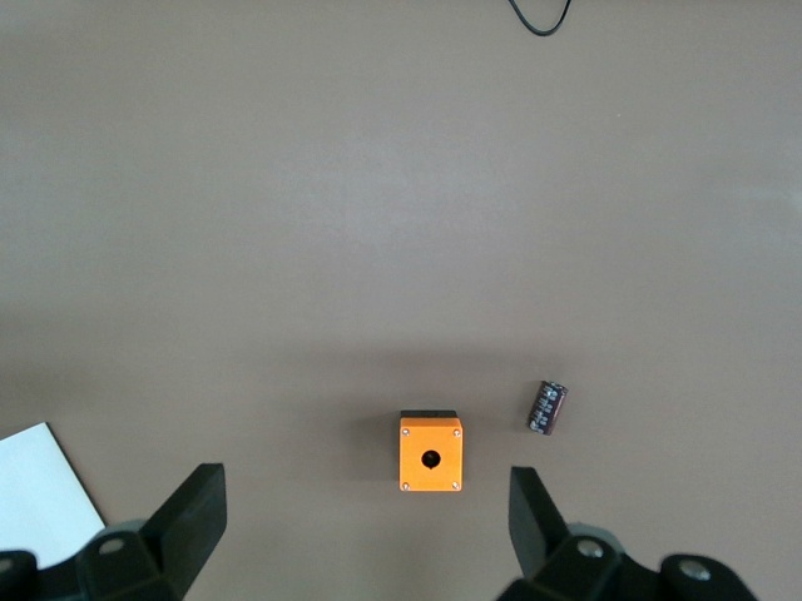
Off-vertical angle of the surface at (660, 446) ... 90°
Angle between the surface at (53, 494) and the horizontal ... 89°
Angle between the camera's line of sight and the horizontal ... 85°
